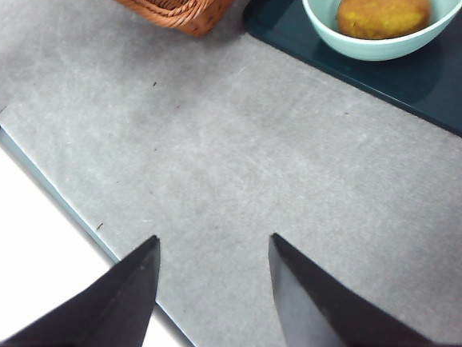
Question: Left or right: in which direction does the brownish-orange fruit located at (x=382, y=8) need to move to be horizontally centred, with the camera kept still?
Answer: left

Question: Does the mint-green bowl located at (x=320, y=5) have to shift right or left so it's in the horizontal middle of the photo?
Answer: left

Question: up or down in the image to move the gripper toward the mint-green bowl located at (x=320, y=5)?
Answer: up

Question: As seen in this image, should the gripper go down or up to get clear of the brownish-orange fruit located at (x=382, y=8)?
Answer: down

